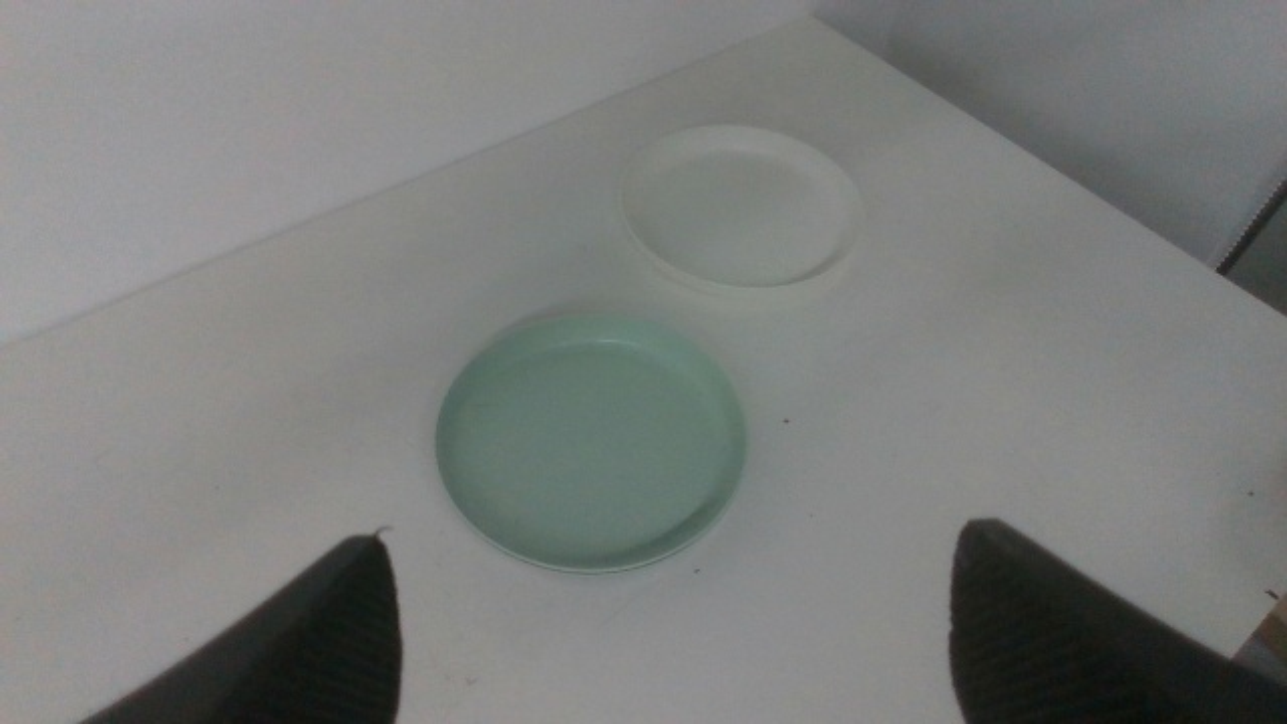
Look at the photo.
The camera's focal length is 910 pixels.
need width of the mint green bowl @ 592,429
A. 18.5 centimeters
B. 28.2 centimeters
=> A.
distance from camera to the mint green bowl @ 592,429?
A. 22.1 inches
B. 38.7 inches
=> A.
